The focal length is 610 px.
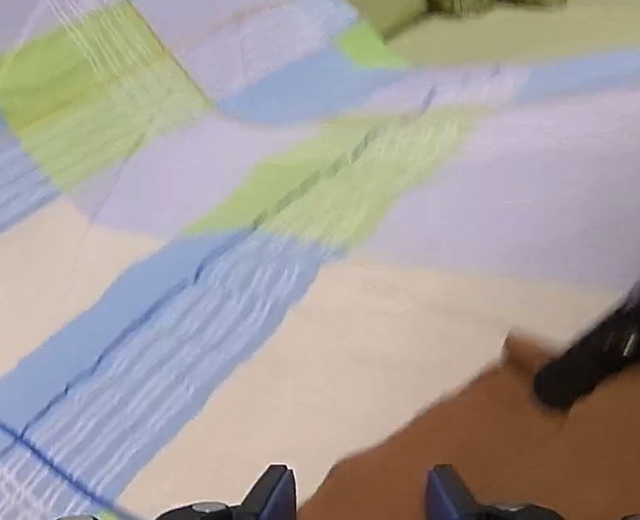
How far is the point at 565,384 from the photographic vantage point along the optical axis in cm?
15.6

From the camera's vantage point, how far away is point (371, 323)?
0.241 m

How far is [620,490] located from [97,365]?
0.236 metres

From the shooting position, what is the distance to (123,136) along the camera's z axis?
503mm

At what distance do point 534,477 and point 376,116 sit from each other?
0.349m

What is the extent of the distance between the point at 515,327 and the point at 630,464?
90 millimetres

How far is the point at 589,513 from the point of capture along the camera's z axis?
11.8 cm

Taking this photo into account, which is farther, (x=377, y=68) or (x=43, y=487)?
(x=377, y=68)

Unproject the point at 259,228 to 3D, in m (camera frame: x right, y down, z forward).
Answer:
(-0.034, -0.018, 0.341)

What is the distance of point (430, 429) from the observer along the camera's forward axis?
162 millimetres

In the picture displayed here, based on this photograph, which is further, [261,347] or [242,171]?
[242,171]

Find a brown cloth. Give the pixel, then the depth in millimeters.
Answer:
(525, 461), 143 millimeters

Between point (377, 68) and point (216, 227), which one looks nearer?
point (216, 227)

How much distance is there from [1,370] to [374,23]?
2.554 ft

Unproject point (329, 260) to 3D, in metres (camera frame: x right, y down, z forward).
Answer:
(0.004, 0.000, 0.290)

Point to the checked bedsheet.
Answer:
(118, 152)

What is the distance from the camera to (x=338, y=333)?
0.793ft

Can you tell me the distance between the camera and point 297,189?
0.373 meters

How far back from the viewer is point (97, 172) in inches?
18.86

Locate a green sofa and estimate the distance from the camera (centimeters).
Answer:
[606, 14], 84.1 centimeters
